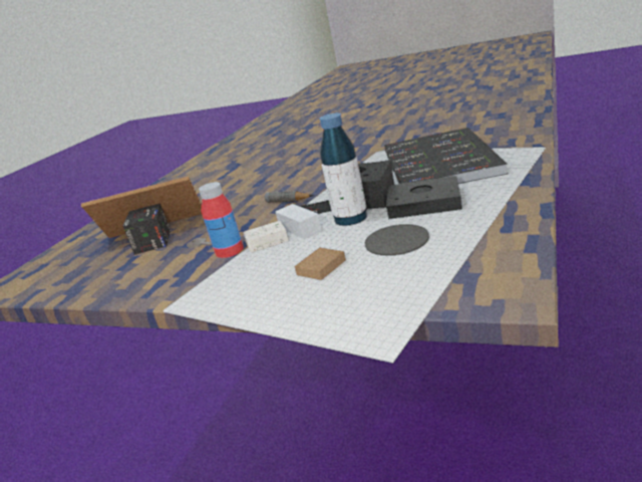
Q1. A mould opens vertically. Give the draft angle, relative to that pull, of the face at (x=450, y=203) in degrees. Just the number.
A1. 1

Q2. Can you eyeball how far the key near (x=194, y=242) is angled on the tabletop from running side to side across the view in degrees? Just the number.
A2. 31

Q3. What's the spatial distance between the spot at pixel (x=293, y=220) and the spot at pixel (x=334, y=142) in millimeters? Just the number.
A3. 129

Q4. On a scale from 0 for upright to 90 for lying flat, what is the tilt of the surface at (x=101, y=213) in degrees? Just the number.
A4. 39

